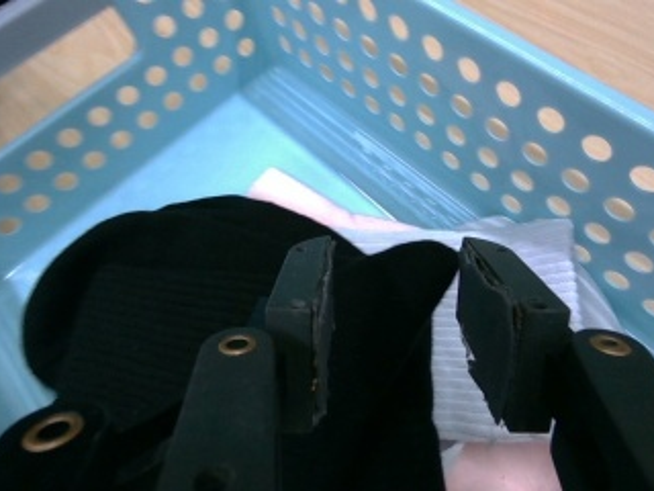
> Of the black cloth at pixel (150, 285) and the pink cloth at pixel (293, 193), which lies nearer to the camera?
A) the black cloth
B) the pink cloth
A
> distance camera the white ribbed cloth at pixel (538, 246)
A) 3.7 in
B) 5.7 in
B
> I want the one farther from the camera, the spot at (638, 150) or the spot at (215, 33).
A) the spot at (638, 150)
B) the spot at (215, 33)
B
